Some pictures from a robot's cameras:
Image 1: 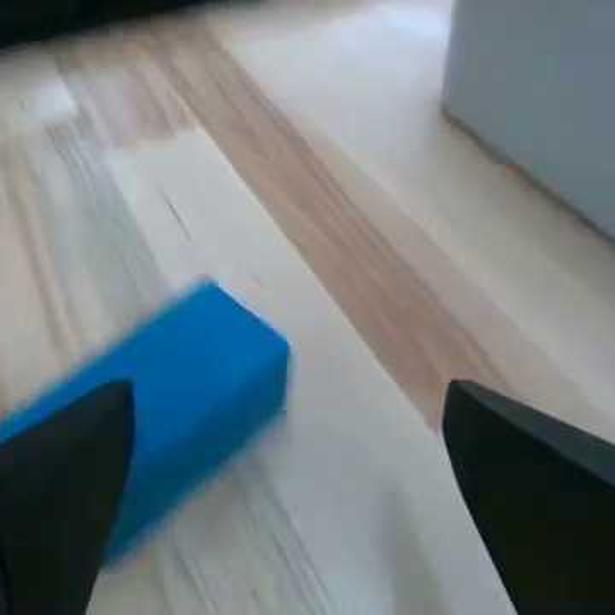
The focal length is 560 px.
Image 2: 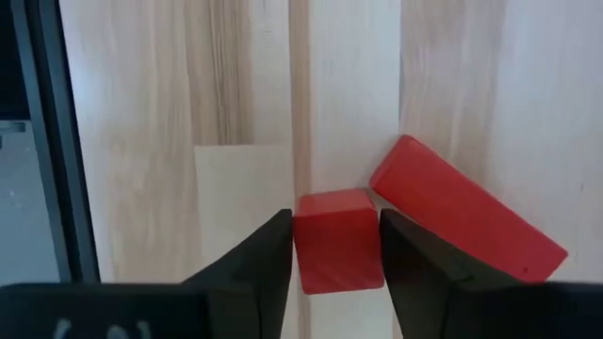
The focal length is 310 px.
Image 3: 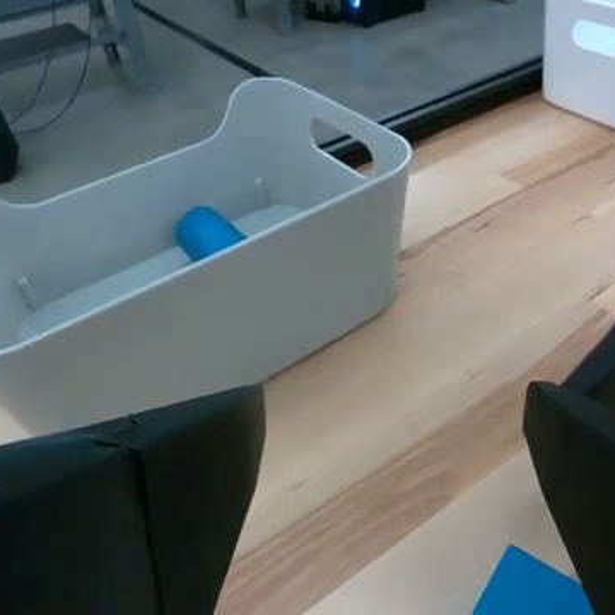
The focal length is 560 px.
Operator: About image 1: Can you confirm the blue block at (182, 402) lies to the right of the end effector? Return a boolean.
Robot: False
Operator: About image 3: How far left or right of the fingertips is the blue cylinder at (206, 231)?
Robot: The lateral move that lines the hand up with the blue cylinder at (206, 231) is 8.8 cm left.
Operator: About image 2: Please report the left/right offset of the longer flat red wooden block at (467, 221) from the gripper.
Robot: Measured left/right from the fingertips, the longer flat red wooden block at (467, 221) sits 4.9 cm right.
